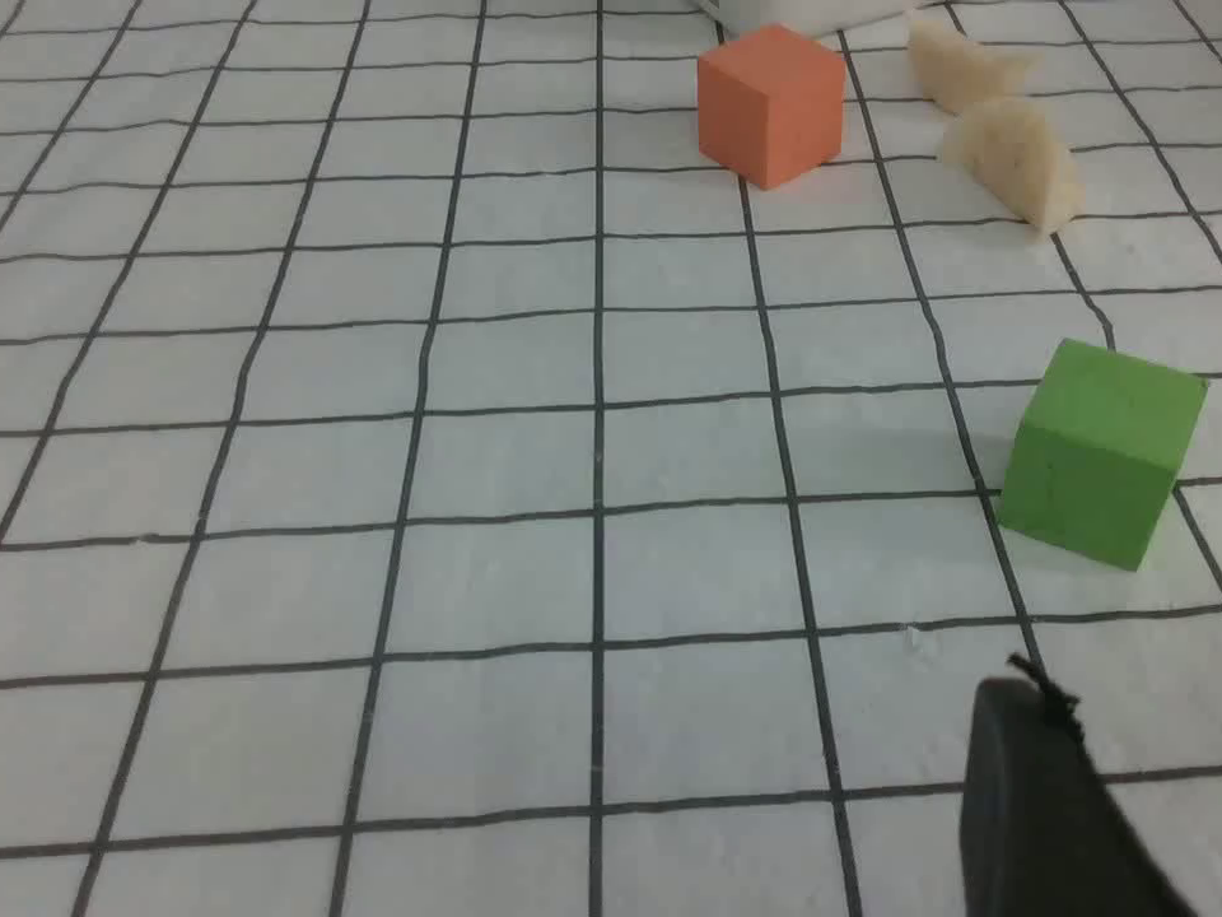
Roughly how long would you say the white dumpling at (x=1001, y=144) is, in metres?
0.052m

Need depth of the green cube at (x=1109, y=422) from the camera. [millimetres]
260mm

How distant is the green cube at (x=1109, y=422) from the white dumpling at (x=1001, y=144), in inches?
6.1in

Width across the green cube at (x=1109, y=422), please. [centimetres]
3.5cm

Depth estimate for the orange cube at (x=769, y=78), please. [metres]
0.375m

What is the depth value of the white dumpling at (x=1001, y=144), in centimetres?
38.1cm

